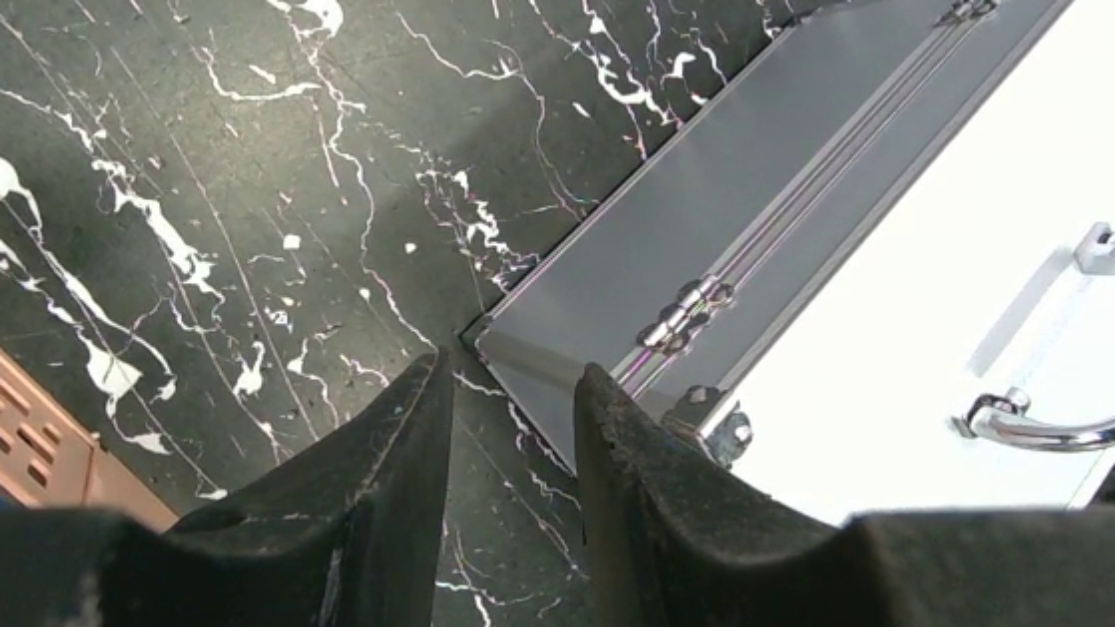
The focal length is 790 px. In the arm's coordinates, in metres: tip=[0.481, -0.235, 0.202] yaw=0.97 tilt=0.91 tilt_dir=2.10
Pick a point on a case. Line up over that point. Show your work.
Case: at (840, 282)
Where the gripper would land: (297, 289)
Offset right in the picture ≈ 0.116 m
Offset up in the picture ≈ 0.011 m
Picture right, in the arm's axes = (cos(yaw), sin(yaw)) = (cos(0.97), sin(0.97)) = (0.565, 0.825)
Picture up, in the arm's axes = (-sin(yaw), cos(yaw)) = (-0.825, 0.565)
Move = offset right * picture right + offset up * picture up = 0.116 * (0.565, 0.825) + 0.011 * (-0.825, 0.565) = (0.056, 0.102) m
Goal = tip + move = (0.481, -0.235) + (0.056, 0.102) = (0.537, -0.133) m
Length of the move = sqrt(0.056^2 + 0.102^2) = 0.116 m
Lined up before the move (within 0.02 m)? 0.116 >= 0.02, so no
